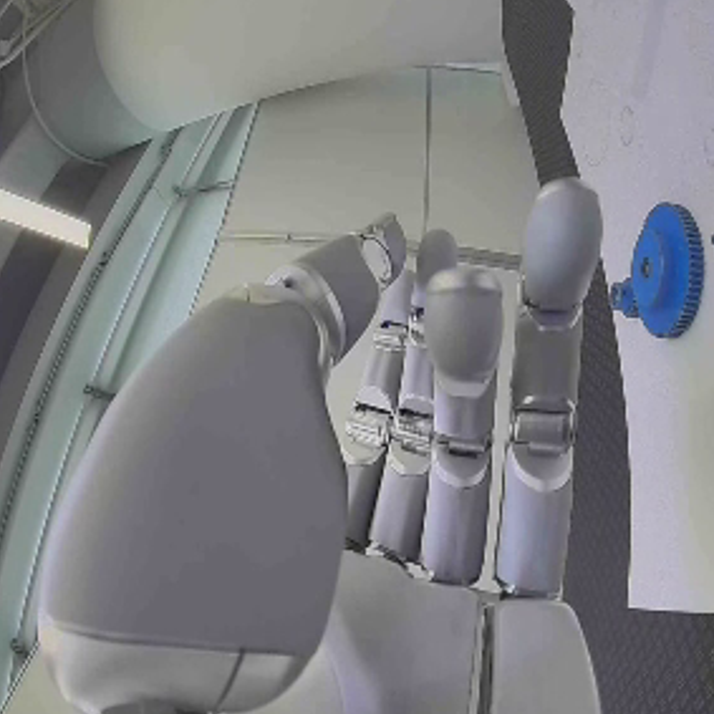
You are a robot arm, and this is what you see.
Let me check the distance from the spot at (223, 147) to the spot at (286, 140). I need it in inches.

26.6 inches

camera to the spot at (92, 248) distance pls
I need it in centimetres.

Somewhere near 125.7 centimetres.

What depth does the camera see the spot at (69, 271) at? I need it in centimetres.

Around 121.9 centimetres.

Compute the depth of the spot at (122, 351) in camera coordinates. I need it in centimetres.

Roughly 153.1 centimetres from the viewpoint.

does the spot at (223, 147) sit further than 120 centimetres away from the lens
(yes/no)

yes

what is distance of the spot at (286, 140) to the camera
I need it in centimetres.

Roughly 153.7 centimetres.

